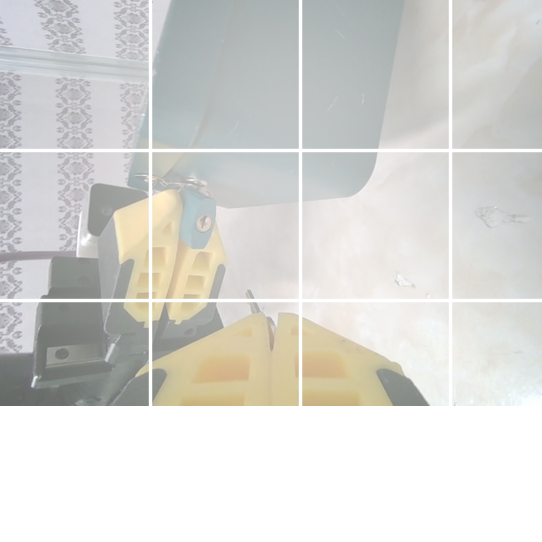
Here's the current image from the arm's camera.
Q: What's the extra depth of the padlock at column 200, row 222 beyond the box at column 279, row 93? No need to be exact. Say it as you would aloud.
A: Two inches.
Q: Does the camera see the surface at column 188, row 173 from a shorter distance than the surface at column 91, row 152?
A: Yes.
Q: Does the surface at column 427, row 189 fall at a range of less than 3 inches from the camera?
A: No.
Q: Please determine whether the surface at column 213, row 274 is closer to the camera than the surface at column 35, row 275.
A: Yes.
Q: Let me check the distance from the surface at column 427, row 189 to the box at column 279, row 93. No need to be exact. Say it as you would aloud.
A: Three inches.
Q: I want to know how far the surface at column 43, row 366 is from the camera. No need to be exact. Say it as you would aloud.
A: Six inches.
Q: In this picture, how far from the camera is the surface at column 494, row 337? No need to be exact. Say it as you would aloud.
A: Four inches.
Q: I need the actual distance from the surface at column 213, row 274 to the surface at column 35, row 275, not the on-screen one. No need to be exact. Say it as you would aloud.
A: Twenty-six inches.
